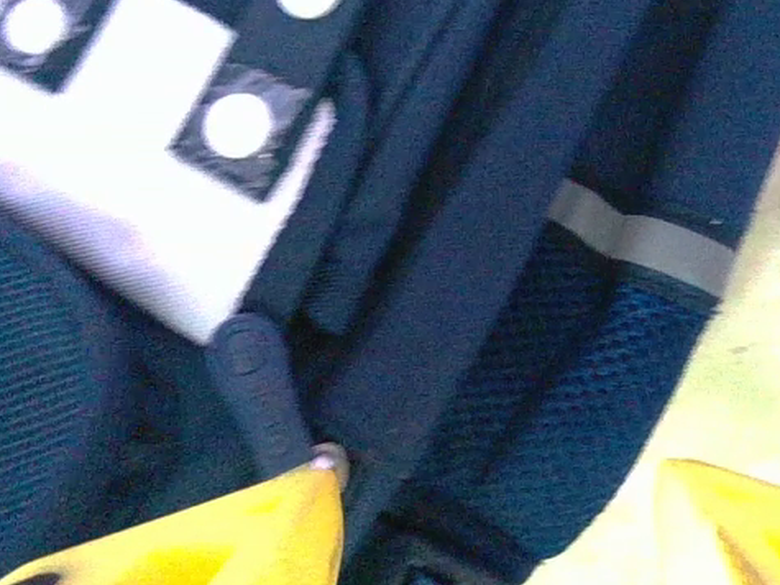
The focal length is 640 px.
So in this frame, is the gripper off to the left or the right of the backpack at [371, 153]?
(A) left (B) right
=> (B) right
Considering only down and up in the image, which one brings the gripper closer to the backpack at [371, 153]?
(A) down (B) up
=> (B) up
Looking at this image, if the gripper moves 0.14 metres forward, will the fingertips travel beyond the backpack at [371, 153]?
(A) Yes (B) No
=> (A) Yes
